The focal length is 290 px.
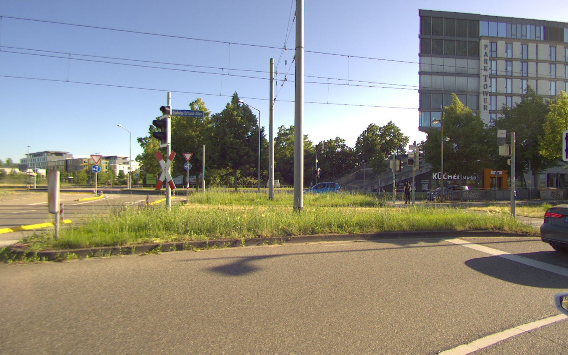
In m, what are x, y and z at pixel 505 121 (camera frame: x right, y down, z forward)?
(26.66, -6.79, 35.37)

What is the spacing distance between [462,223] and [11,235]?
1090 centimetres

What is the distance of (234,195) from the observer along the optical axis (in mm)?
17820

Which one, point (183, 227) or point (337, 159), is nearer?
point (183, 227)

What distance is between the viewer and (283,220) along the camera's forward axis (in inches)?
288

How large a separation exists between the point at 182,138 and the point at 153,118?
88.6 feet

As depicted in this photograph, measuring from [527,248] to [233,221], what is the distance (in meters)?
6.50

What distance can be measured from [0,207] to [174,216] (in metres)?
9.65

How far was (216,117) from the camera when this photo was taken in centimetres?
3718

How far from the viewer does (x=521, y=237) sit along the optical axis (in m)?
5.93

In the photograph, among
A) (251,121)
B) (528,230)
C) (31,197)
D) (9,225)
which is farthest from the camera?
(251,121)

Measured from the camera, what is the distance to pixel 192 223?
21.0ft

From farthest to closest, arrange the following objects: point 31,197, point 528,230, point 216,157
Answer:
point 216,157 > point 31,197 > point 528,230

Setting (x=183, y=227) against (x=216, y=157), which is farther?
(x=216, y=157)

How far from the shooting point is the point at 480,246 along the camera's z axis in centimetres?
627

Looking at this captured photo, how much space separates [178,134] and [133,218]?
3640 centimetres

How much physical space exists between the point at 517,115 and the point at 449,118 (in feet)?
29.0

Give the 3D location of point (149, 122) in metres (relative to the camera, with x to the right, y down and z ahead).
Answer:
(-29.22, -11.87, 62.34)

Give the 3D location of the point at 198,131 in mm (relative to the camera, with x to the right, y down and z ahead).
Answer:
(-12561, -6609, 41853)

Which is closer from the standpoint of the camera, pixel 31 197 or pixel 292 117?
pixel 292 117

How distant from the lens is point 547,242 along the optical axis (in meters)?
5.48

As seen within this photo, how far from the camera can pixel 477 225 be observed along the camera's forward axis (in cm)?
809

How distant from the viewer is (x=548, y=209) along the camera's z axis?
5.42 m
